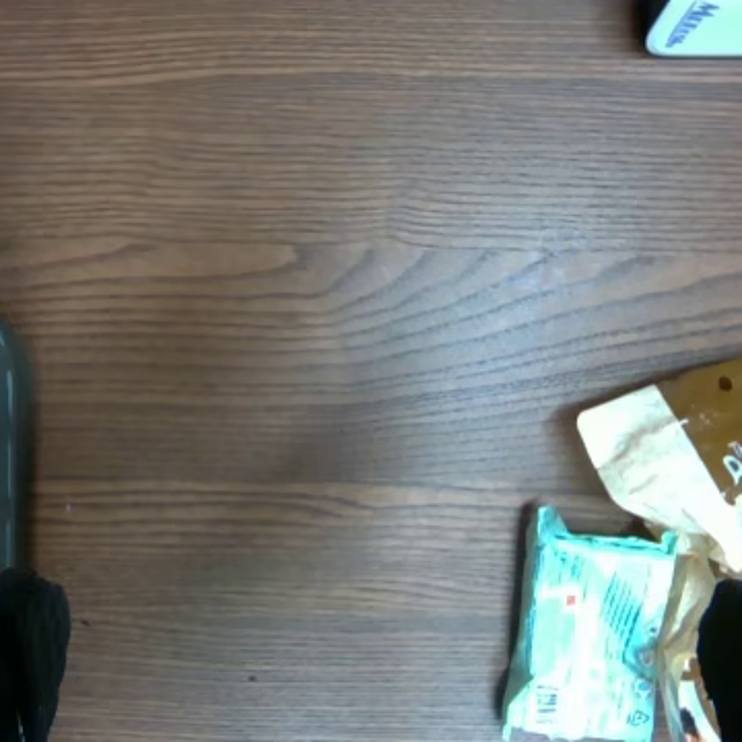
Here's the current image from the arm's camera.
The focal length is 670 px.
Is the white barcode scanner right of the claw? (yes/no)

Yes.

In which vertical direction within the image would the gripper move away from the white barcode scanner?

down

